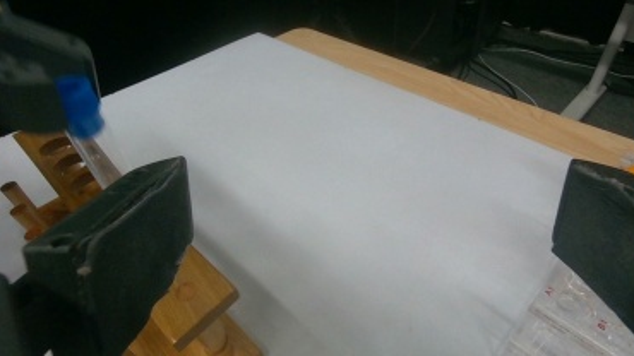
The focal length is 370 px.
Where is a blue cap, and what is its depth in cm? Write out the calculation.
Pixel: (81, 101)
Edge pixels: (72, 76), (90, 135)
Span in the image = √((90 − 72)² + (135 − 76)²) = 62 px
Actual span ≈ 2.2 cm
Distance = focal length × actual span ÷ span in the image = 370 × 2.2 ÷ 62 = 13.1 cm
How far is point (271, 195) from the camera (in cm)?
34.4
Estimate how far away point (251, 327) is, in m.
0.25
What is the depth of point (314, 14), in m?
1.60
